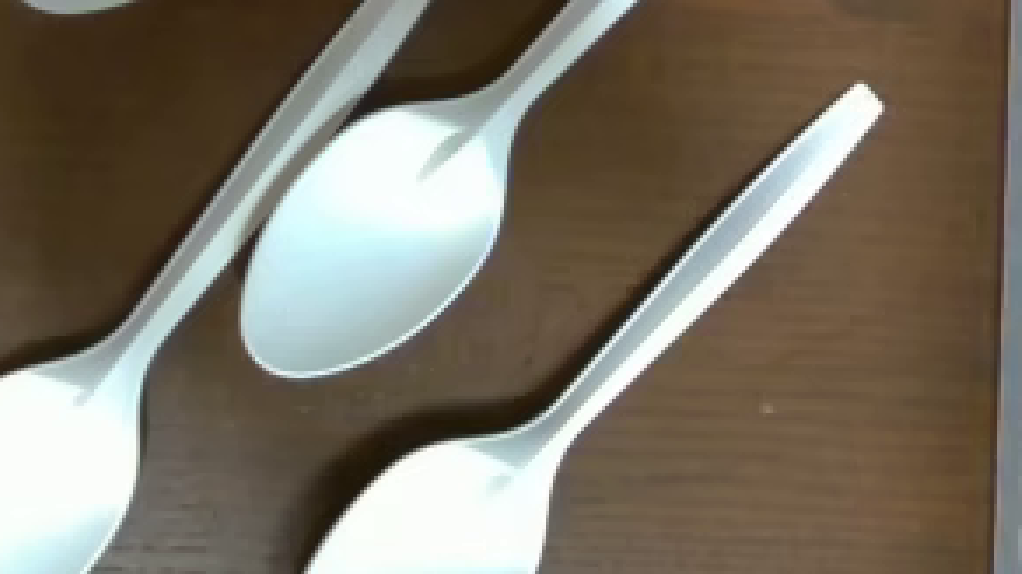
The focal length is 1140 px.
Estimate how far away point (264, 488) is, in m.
0.219
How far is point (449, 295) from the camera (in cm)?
21.4
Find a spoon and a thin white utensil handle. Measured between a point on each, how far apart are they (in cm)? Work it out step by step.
Spoon: at (383, 229), depth ≈ 21.2 cm
Thin white utensil handle: at (733, 243), depth ≈ 23.2 cm
Difference in the image plane ≈ 7.1 cm
Depth difference = 23.2 - 21.2 = 2.0 cm
Distance = sqrt(difference in the image plane^2 + depth difference^2) = sqrt(7.1^2 + 2.0^2) = 7.4 cm
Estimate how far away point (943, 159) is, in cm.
24.0
